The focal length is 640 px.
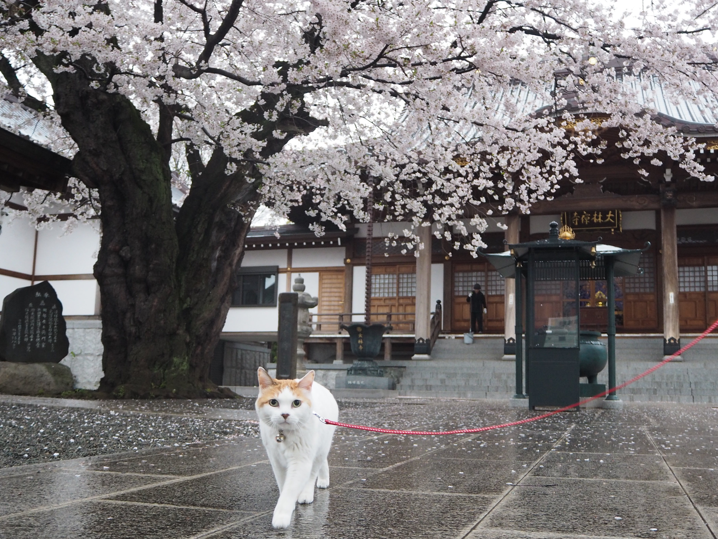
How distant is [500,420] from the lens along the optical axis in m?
7.96

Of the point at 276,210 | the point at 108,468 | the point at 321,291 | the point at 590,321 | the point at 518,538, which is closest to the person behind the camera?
the point at 518,538

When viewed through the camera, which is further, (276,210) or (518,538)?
(276,210)

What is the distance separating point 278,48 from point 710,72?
290 inches

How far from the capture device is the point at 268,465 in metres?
3.81

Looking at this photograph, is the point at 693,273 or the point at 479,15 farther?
the point at 693,273

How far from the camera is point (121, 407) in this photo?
755 cm

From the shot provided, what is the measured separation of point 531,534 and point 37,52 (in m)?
9.31

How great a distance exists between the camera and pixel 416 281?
789 inches

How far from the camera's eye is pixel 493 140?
13205mm

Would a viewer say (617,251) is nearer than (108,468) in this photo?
No

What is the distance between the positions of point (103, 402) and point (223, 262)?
2997mm

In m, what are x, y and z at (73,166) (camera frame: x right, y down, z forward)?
(-4.29, -1.54, 9.88)

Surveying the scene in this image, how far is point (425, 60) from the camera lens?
364 inches

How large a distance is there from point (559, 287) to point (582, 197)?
9.20 meters

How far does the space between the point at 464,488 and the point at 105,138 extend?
8.05 metres

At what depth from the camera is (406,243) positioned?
52.9 feet

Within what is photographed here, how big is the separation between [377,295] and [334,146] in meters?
8.70

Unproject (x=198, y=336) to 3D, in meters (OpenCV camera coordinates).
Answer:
(-2.51, 1.05, 10.11)

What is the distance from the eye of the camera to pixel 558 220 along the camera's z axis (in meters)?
19.1

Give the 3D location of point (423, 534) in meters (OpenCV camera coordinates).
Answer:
(0.22, 0.90, 2.14)

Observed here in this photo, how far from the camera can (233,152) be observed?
9515 mm

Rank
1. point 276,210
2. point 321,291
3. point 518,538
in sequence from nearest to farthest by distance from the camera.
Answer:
1. point 518,538
2. point 276,210
3. point 321,291
